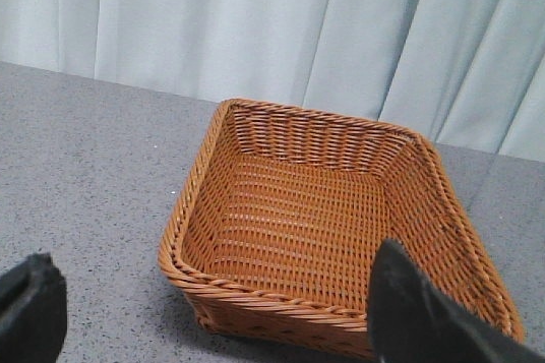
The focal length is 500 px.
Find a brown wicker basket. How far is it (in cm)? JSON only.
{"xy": [311, 216], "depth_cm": 50.2}
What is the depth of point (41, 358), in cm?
9.2
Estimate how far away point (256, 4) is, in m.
0.680
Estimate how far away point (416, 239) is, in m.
0.463
